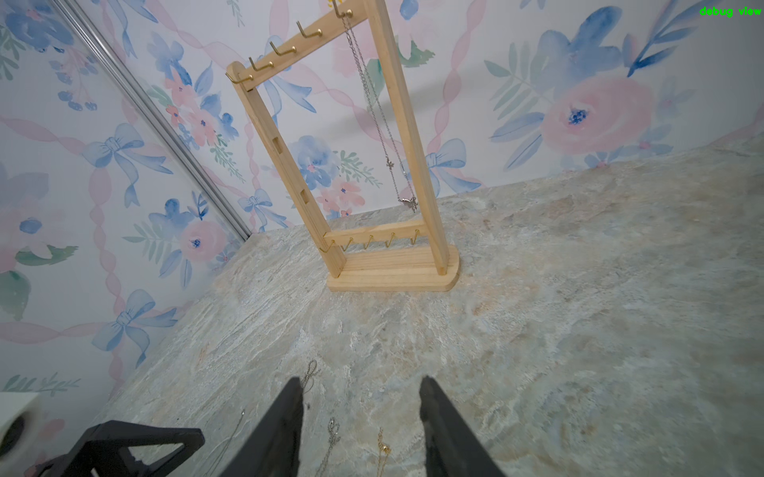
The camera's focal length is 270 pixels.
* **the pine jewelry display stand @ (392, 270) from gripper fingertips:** 388 millimeters
